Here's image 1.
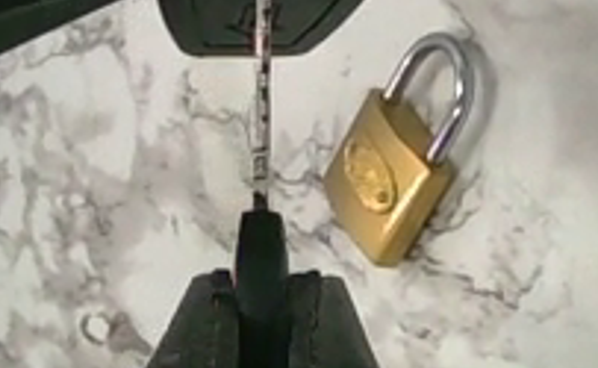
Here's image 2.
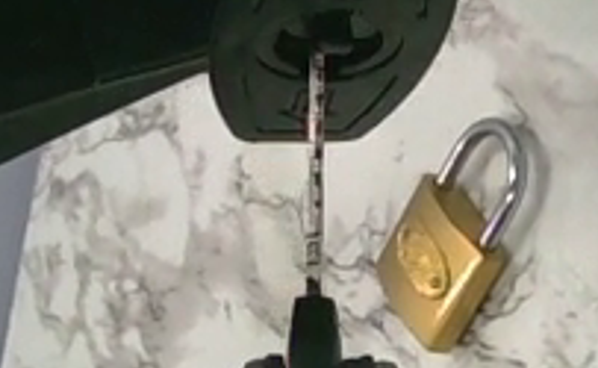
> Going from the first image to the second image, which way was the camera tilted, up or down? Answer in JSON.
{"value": "up"}
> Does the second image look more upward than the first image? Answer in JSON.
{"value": "yes"}
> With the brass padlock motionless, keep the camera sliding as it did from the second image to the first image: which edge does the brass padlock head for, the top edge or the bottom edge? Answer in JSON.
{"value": "the top edge"}
